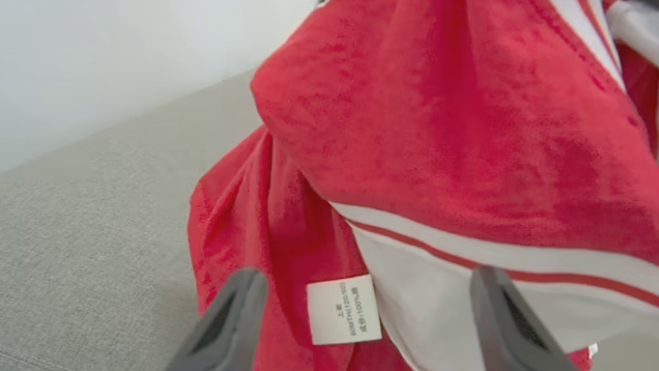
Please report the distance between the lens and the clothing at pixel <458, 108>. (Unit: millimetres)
157 millimetres
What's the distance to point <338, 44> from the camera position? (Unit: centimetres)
17.4 centimetres
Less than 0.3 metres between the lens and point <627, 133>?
Yes
